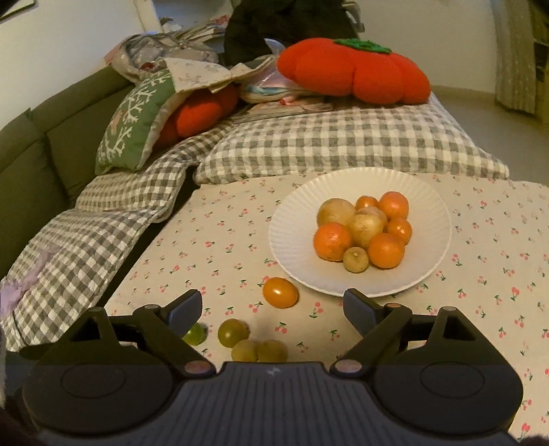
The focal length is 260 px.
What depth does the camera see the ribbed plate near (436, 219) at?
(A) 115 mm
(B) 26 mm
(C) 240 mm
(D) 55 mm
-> (C)
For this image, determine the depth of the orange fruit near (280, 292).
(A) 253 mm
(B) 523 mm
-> (A)
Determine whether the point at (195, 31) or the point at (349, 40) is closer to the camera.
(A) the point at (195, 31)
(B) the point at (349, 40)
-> (B)
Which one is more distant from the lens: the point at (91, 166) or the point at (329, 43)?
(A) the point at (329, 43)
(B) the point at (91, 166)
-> (B)
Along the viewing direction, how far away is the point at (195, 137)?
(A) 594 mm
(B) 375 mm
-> (A)
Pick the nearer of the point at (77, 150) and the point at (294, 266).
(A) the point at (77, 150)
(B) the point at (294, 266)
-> (B)
